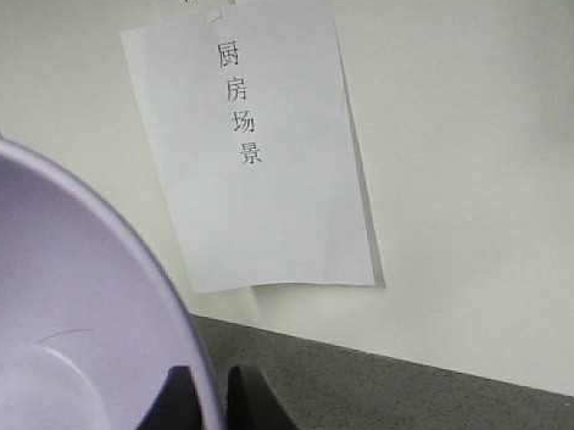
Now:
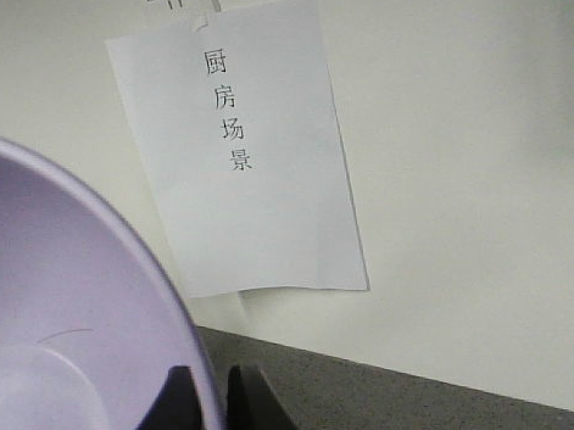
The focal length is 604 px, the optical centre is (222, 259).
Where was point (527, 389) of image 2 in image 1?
[534, 376]
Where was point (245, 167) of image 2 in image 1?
[255, 160]
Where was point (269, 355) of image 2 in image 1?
[278, 345]
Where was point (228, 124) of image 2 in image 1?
[239, 117]
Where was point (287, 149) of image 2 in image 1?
[298, 140]
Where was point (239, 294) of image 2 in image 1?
[248, 288]
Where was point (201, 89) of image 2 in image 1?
[214, 82]
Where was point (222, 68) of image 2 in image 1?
[235, 61]
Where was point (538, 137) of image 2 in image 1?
[547, 126]
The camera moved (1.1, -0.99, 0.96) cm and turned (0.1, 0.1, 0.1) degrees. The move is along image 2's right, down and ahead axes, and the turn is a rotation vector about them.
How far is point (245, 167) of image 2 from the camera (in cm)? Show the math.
In image 1: (255, 160)
Lens distortion: small
With the camera's turn undone = (255, 160) rotated by (-0.1, -0.1, -0.1) degrees = (254, 161)
Disparity in x = 254 - 245 = 9 px, too small to triangulate
Estimated depth ≈ 60.5 cm
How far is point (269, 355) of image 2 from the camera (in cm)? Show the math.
In image 1: (278, 345)
Lens distortion: small
With the camera's turn undone = (278, 345) rotated by (-0.1, -0.1, -0.1) degrees = (277, 346)
Disparity in y = 346 - 355 = -9 px, too small to triangulate
Estimated depth ≈ 76.9 cm
